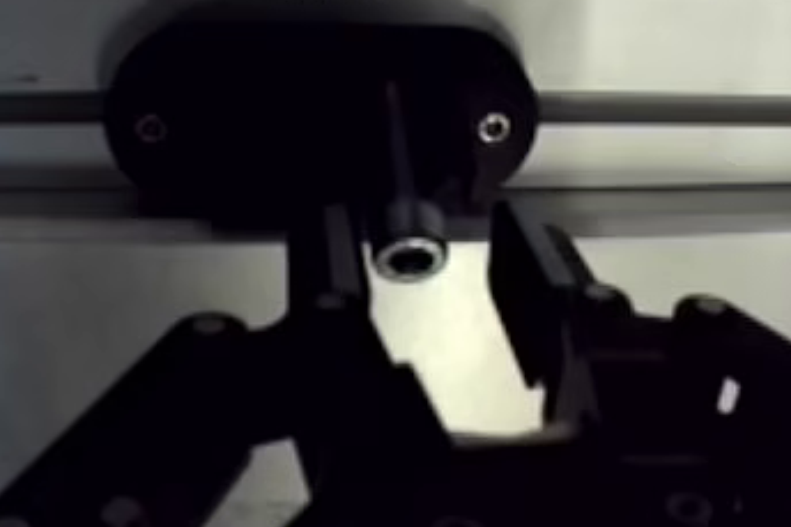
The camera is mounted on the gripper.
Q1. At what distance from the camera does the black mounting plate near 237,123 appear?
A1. 20.5 cm

